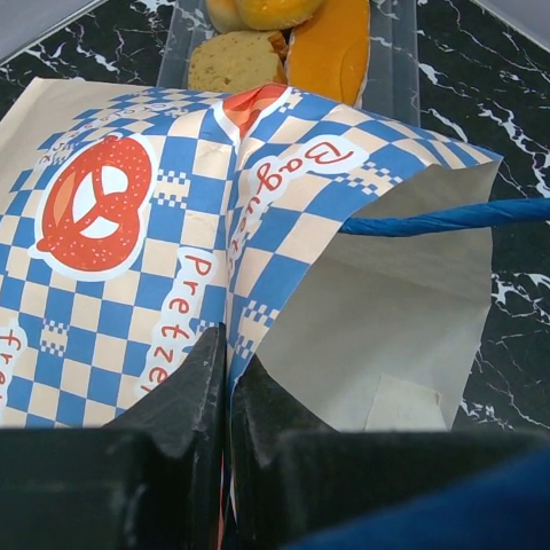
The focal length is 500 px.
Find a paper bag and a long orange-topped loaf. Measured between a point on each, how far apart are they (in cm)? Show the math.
Paper bag: at (149, 205), depth ≈ 16.3 cm
Long orange-topped loaf: at (328, 63), depth ≈ 43.3 cm
Difference in the image plane ≈ 19.9 cm
Depth difference = 43.3 - 16.3 = 27.0 cm
Straight-line distance = √(difference in the image plane² + depth difference²) = √(19.9² + 27.0²) = 33.5 cm
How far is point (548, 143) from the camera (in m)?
0.46
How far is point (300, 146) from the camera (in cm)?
14.3
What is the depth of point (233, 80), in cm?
43.4
